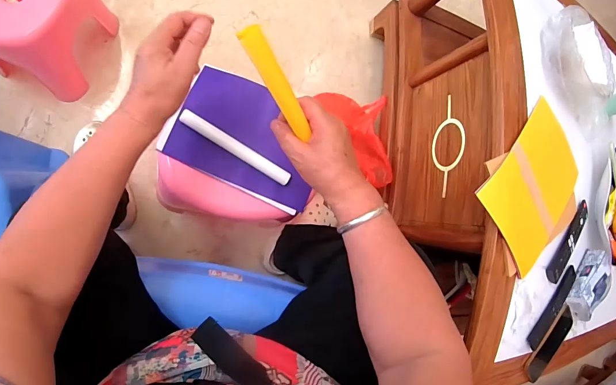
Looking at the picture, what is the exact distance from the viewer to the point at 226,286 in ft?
1.732

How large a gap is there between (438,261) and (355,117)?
423 mm

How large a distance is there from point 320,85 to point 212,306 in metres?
0.689

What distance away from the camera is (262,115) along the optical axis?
58.1 centimetres

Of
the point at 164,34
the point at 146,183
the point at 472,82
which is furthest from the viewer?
the point at 146,183

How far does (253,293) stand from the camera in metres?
0.541

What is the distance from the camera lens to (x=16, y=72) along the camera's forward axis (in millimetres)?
766

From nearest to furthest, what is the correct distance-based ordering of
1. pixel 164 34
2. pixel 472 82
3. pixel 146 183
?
1. pixel 164 34
2. pixel 472 82
3. pixel 146 183

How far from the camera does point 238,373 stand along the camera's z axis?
31.8cm

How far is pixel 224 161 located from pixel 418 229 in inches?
15.84

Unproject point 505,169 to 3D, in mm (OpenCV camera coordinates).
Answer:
(287, -25, 453)

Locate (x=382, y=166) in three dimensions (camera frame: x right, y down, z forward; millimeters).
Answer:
(165, -55, 772)

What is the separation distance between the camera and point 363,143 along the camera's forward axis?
0.836m

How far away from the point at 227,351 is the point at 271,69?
300mm

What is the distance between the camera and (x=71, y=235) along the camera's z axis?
0.260 meters

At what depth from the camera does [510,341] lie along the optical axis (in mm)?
486

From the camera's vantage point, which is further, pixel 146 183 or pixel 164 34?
pixel 146 183

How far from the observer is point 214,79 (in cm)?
57.6

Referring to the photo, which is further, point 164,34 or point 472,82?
point 472,82

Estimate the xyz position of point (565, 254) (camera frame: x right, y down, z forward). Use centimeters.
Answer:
(47.6, 12.3, 51.1)

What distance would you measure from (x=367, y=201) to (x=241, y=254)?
1.803ft

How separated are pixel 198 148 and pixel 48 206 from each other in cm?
32.9
